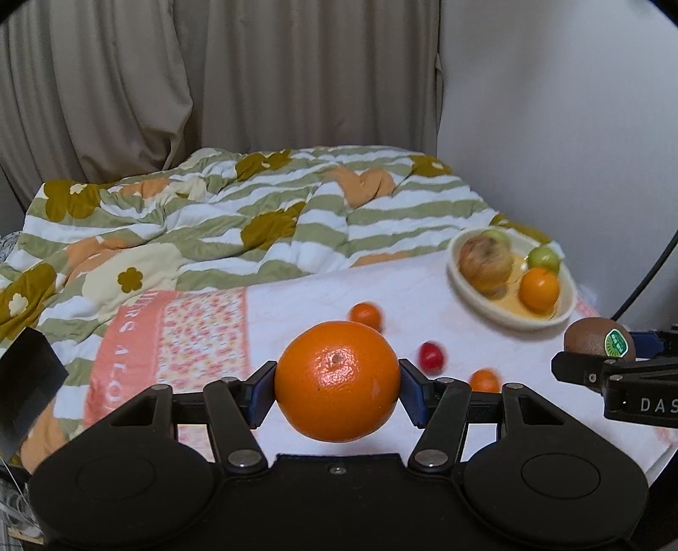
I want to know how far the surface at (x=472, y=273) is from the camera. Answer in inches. about 14.2 inches
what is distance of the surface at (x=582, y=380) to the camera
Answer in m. about 0.126 metres
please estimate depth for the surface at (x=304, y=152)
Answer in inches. about 45.3 inches
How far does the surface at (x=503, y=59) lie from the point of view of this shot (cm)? about 76.8 centimetres
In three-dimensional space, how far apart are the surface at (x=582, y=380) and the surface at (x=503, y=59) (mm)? about 1178 millimetres
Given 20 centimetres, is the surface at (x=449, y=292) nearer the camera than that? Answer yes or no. no
